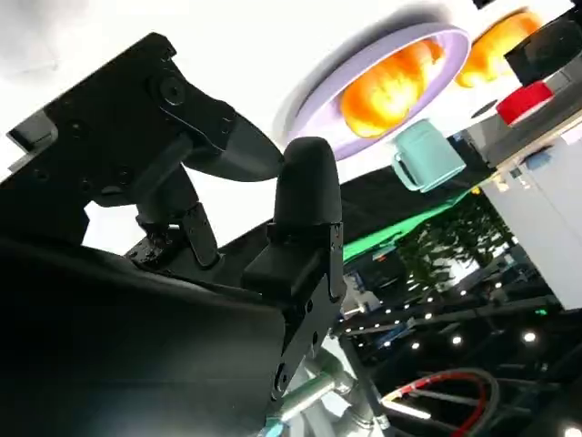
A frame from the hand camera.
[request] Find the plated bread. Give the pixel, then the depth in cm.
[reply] [390, 86], 29 cm
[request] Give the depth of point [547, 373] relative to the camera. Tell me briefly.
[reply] Depth: 364 cm.
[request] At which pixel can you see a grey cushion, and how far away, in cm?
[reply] This image doesn't seem to have a grey cushion in it.
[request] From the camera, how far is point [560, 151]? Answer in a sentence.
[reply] It's 195 cm away.
